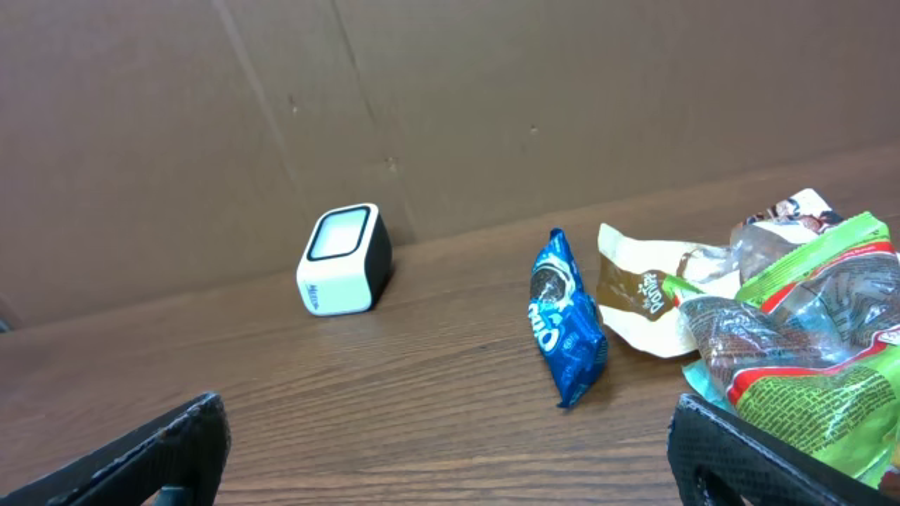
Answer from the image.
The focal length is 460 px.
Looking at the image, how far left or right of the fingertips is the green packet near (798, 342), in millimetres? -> right: 188
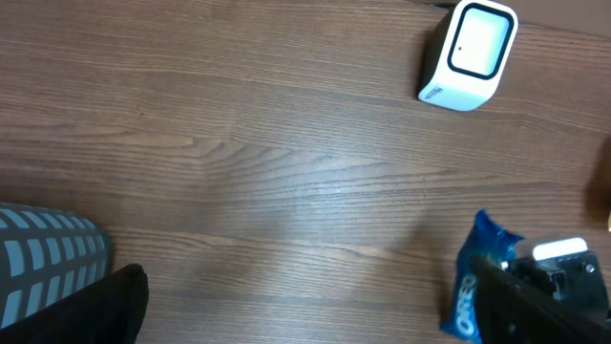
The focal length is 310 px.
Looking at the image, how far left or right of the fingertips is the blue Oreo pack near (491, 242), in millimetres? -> right: 196
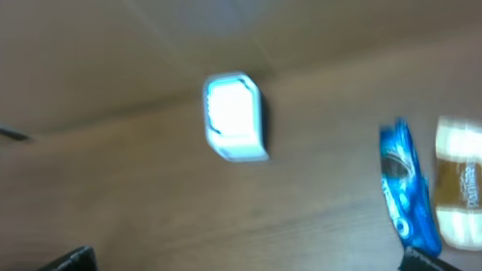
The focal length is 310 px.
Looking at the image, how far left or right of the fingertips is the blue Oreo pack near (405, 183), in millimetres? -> right: 214
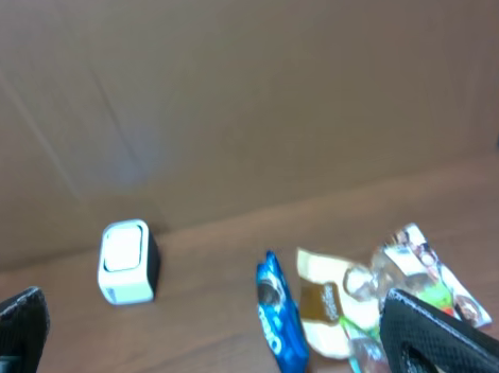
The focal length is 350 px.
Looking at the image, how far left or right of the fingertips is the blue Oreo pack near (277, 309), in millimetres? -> right: 92
